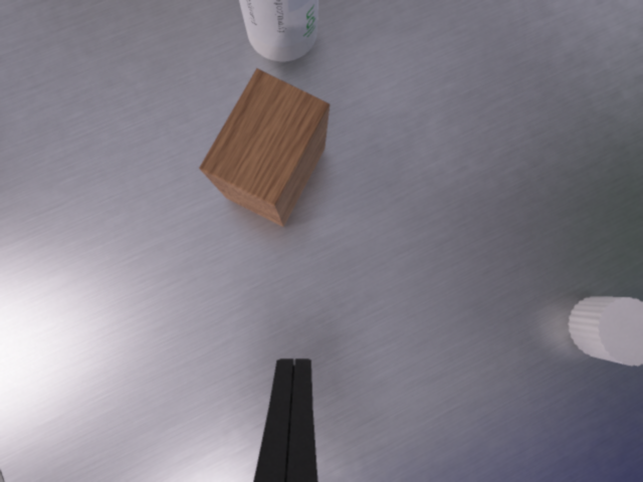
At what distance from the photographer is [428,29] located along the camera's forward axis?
0.823 feet

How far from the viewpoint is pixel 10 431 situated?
0.21 metres

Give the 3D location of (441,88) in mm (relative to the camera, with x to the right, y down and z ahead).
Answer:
(84, -106, 245)

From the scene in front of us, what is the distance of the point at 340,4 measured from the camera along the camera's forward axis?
251 mm

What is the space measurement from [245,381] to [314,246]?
0.09m

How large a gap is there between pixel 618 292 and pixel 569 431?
0.09m

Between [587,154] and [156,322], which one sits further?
[587,154]

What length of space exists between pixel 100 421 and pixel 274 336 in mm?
113

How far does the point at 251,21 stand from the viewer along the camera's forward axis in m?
0.21

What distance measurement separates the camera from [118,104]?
235 millimetres

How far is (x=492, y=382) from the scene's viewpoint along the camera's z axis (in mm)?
220

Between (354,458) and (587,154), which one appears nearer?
(354,458)

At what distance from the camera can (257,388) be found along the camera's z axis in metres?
0.21

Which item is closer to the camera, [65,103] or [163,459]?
[163,459]

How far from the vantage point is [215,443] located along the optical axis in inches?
8.25

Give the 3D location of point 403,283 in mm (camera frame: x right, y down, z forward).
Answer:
(53, 27, 226)

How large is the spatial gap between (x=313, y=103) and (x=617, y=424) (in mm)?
266

